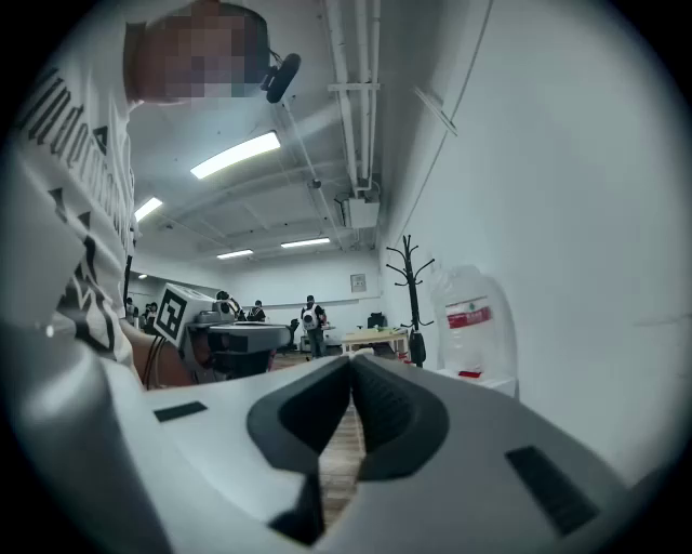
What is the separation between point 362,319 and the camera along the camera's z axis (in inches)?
185.28

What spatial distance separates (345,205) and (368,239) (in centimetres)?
209.2

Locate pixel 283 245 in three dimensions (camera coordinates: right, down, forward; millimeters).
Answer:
(-1584, -714, 3810)

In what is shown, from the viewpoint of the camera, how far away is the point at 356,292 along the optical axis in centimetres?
481.9

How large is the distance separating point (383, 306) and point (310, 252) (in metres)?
2.764

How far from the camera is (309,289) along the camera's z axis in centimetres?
487.0

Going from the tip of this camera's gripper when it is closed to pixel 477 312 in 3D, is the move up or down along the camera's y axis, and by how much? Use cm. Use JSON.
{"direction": "down", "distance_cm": 10.0}

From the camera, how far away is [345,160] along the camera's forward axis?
227.7cm

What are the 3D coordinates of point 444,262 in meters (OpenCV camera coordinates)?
(0.707, -0.086, 1.093)

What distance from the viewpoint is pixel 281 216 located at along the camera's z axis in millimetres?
3649

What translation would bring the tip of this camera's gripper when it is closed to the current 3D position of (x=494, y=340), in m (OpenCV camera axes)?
(0.595, 0.213, 0.392)

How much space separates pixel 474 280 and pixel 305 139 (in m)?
2.584

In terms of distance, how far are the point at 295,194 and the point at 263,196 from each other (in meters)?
0.646

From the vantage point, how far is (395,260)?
293.7cm

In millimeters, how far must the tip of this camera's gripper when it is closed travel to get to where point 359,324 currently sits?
4812

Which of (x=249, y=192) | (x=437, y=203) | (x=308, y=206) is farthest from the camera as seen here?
(x=308, y=206)

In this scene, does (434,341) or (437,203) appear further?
(434,341)

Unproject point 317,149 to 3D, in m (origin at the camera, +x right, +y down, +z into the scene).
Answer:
(-0.471, -1.882, 2.098)

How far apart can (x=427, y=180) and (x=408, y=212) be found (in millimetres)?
649

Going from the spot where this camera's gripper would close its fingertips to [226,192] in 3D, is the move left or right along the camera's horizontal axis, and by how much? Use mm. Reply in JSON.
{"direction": "left", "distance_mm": 2279}

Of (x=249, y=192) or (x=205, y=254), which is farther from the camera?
(x=205, y=254)

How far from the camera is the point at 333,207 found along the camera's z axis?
3.481m

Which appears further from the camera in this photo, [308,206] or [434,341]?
[308,206]

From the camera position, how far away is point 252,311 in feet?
14.072

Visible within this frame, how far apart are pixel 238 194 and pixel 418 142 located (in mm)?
3094

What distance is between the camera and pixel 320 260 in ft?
16.428

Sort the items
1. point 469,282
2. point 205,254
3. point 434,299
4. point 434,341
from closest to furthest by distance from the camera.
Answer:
1. point 469,282
2. point 434,299
3. point 434,341
4. point 205,254
